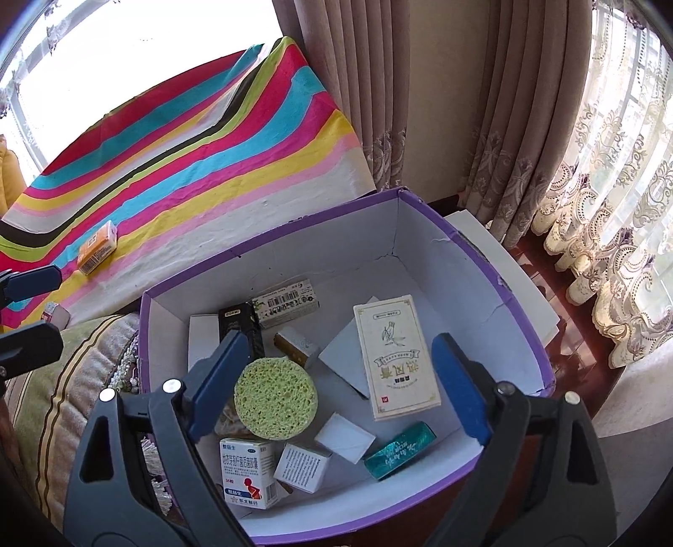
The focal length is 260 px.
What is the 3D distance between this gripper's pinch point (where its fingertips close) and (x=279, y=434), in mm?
135

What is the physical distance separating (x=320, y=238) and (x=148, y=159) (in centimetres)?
47.5

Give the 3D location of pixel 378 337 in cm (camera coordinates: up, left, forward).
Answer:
(-6.0, -3.0, 19.7)

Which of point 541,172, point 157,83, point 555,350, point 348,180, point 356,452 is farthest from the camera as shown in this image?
point 555,350

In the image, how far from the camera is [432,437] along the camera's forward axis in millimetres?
186

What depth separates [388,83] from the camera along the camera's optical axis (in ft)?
1.682

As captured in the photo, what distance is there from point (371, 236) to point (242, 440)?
0.258m

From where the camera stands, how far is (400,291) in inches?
12.24

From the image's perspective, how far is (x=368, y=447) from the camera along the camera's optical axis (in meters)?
0.183

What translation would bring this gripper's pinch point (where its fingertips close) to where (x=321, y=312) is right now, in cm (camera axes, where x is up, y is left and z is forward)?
(-2.3, 2.4, 17.1)

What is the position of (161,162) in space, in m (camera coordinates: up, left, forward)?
(0.194, 0.351, 0.391)

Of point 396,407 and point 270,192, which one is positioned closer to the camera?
point 396,407

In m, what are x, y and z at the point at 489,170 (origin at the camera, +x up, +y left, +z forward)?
(0.310, -0.507, 0.741)

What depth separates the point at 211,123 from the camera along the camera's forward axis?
453 mm

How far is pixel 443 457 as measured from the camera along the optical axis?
0.519 ft

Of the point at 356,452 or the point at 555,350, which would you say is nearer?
the point at 356,452

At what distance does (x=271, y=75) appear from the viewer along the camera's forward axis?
1.151ft

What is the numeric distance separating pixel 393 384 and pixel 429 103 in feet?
2.403

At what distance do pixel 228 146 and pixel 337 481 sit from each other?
1.595ft

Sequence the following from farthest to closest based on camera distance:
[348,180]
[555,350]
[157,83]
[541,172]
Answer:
1. [555,350]
2. [541,172]
3. [157,83]
4. [348,180]

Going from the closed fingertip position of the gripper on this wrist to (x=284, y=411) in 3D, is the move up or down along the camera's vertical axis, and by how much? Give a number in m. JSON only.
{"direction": "down", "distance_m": 0.093}

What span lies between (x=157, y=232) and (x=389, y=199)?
0.922 feet

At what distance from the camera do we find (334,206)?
25.6 centimetres

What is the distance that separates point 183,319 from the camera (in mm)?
257

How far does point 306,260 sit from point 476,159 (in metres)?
0.831

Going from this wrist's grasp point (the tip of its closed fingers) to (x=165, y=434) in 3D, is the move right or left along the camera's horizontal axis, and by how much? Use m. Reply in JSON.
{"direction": "left", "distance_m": 0.047}
